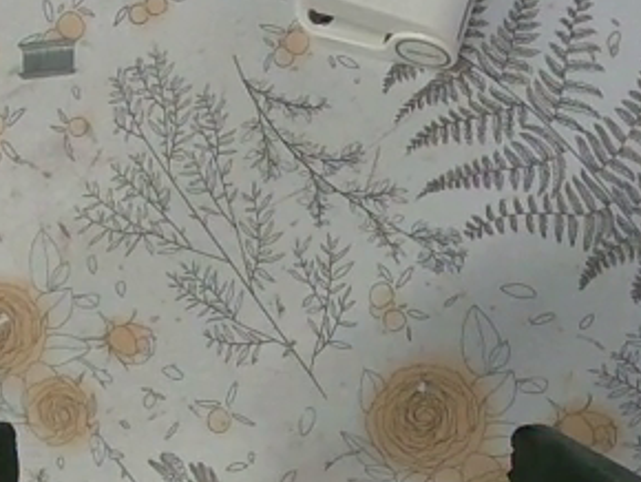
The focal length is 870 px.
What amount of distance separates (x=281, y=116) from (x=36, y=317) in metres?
0.125

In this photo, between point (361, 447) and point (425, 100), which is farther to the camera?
point (425, 100)

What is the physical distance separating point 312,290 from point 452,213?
2.33 inches

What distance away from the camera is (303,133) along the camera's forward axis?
341 mm

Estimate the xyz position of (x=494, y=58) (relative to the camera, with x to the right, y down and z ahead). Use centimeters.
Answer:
(6.5, -6.8, 33.9)

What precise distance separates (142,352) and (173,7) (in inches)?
5.50

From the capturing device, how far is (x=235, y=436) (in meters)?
0.320

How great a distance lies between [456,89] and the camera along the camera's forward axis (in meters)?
0.338

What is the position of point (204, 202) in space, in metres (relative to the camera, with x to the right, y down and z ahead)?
(-0.046, -0.015, 0.340)

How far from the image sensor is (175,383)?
32.7 cm

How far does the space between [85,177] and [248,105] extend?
0.235 feet

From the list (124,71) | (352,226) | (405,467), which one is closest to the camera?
(405,467)

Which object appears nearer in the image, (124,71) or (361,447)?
(361,447)

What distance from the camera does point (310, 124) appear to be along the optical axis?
0.342 meters

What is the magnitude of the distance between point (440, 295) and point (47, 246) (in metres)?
0.156

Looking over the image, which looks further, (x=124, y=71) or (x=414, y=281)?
(x=124, y=71)

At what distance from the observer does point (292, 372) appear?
1.059 ft

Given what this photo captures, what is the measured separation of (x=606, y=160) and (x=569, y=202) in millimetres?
20

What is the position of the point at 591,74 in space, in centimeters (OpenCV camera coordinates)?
(9.9, -6.1, 33.4)

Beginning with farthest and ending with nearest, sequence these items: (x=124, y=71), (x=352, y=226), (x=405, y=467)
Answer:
(x=124, y=71) > (x=352, y=226) > (x=405, y=467)

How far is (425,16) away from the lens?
31.1 cm

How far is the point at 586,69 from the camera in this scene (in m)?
0.334

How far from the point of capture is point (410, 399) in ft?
1.037
